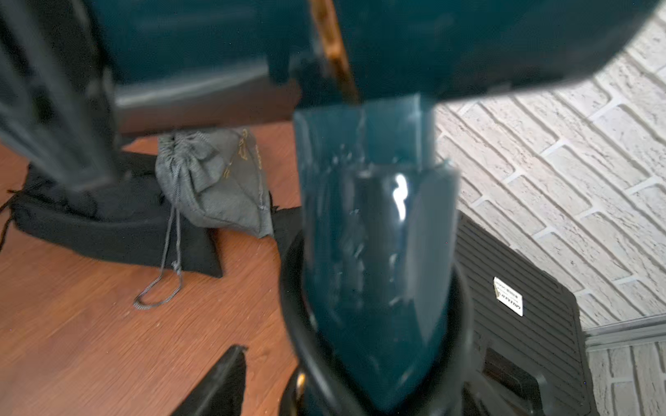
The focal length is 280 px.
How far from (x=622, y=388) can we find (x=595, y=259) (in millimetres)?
246

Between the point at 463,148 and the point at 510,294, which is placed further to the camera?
the point at 463,148

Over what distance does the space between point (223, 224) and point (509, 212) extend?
0.626 meters

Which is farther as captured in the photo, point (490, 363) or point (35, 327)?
point (490, 363)

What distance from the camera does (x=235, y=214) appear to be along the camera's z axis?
412mm

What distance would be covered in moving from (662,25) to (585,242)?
38.3 centimetres

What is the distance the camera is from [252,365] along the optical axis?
37.2 cm

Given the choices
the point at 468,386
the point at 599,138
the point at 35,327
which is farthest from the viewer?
the point at 599,138

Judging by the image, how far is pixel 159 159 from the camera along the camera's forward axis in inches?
12.74

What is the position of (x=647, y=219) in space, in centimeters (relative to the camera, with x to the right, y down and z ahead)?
(60.0, 2.1, 51.0)

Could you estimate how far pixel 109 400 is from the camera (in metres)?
0.309

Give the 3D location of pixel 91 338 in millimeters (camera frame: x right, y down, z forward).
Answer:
(-273, 139, 327)

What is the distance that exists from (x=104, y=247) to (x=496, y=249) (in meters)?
0.635

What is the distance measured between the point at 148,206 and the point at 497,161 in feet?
2.142

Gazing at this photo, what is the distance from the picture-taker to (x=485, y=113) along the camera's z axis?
0.567m

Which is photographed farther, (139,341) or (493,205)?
(493,205)

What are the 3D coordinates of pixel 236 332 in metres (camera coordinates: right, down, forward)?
(-0.130, 0.157, 0.383)

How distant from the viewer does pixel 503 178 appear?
0.615 meters

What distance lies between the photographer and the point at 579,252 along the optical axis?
0.608 metres

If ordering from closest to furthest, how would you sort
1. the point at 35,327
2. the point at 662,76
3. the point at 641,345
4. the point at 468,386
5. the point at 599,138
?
the point at 468,386 → the point at 35,327 → the point at 662,76 → the point at 599,138 → the point at 641,345

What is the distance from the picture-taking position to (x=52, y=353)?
31.0cm

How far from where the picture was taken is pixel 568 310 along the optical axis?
537 millimetres

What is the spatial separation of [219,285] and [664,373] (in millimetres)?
829
